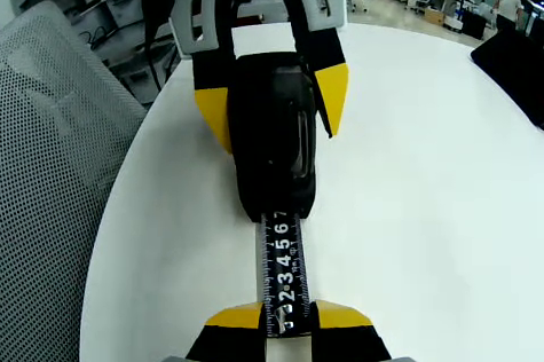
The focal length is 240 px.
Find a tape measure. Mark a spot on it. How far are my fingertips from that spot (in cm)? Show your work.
Where the fingertips would meet: at (288, 300), depth ≈ 12.5 cm
Tape measure: at (286, 298), depth ≈ 11.5 cm
Ahead = object depth - fingertip depth = 11.5 - 12.5 = -1.0 cm
Right of the fingertips ≈ -0.1 cm
Down from the fingertips ≈ -0.6 cm
Straight-line distance = √(ahead² + right² + down²) = √((-1.0)² + (-0.1)² + (-0.6)²) = 1.2 cm
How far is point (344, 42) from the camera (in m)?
0.331
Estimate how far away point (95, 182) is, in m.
0.185
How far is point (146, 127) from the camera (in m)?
0.225
